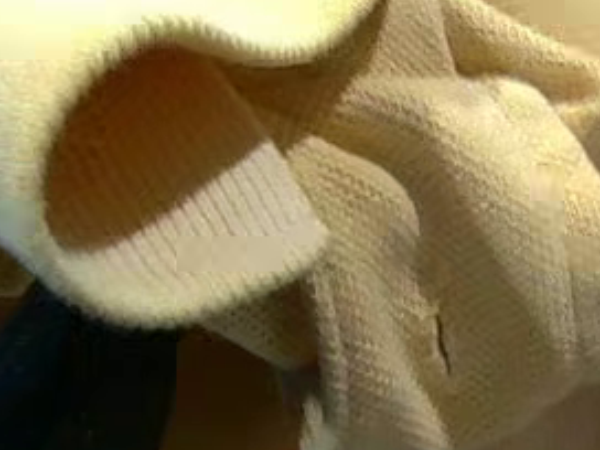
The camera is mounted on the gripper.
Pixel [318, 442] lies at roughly 79 mm from the camera.
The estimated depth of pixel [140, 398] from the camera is 86 mm.
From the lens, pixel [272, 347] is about 75 mm away.
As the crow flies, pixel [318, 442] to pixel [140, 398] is 19 mm.
